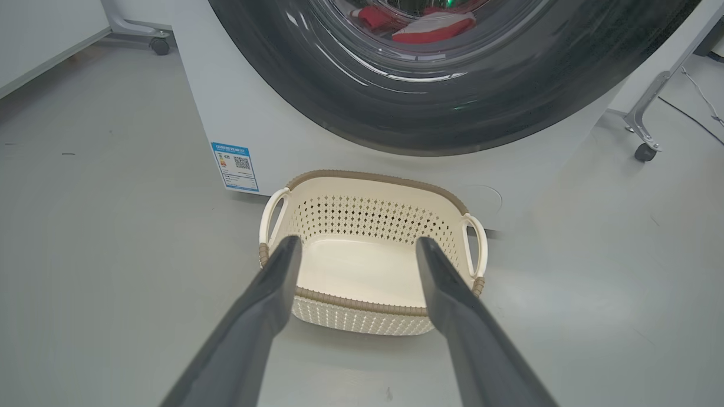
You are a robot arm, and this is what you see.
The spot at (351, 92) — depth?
36.2 centimeters or so.
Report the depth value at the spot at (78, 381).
The depth is 34.5 centimeters.
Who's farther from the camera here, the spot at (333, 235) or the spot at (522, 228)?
The spot at (522, 228), it's more distant.
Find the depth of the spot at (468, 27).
That's 35.6 centimeters.
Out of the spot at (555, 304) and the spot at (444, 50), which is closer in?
Should be the spot at (444, 50).
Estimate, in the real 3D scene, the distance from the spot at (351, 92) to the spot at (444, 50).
Roughly 12.6 centimeters in a straight line.
